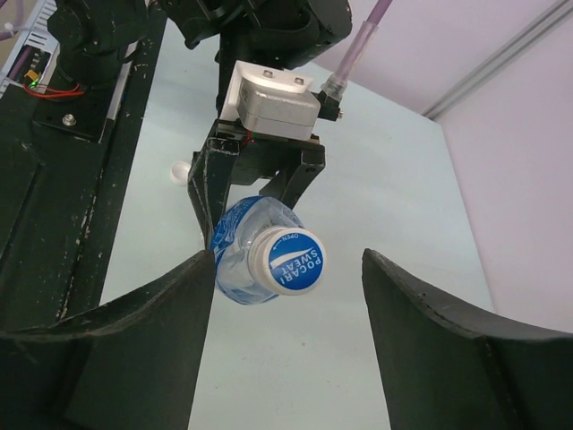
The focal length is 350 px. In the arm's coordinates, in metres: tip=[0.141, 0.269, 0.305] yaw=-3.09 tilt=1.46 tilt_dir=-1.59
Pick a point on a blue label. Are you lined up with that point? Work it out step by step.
Blue label: at (295, 257)
Spot straight below the gripper: (287, 256)
Gap right in the picture ~ 0.003 m
Gap up in the picture ~ -0.001 m
Picture right, in the arm's axes = (cos(yaw), sin(yaw)) = (cos(-3.09), sin(-3.09)) = (-0.999, -0.052)
Picture up, in the arm's axes = (-sin(yaw), cos(yaw)) = (0.052, -0.999)
Move = gap right * picture right + gap up * picture up = 0.003 * (-0.999, -0.052) + (-0.001) * (0.052, -0.999) = (-0.003, 0.001) m
Target = tip + move = (0.141, 0.269) + (-0.003, 0.001) = (0.138, 0.270) m
Length of the move = sqrt((-0.003)**2 + 0.001**2) = 0.003 m
Lined up (within 0.02 m)? 0.003 < 0.02, so yes
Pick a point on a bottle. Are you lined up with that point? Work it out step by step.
Bottle: at (269, 259)
Spot straight below the gripper: (287, 256)
Gap right in the picture ~ -0.007 m
Gap up in the picture ~ -0.003 m
Picture right, in the arm's axes = (cos(yaw), sin(yaw)) = (cos(-3.09), sin(-3.09)) = (-0.999, -0.052)
Picture up, in the arm's axes = (-sin(yaw), cos(yaw)) = (0.052, -0.999)
Move = gap right * picture right + gap up * picture up = -0.007 * (-0.999, -0.052) + (-0.003) * (0.052, -0.999) = (0.007, 0.003) m
Target = tip + move = (0.141, 0.269) + (0.007, 0.003) = (0.148, 0.272) m
Length of the move = sqrt(0.007**2 + 0.003**2) = 0.008 m
Lined up (within 0.02 m)? 0.008 < 0.02, so yes
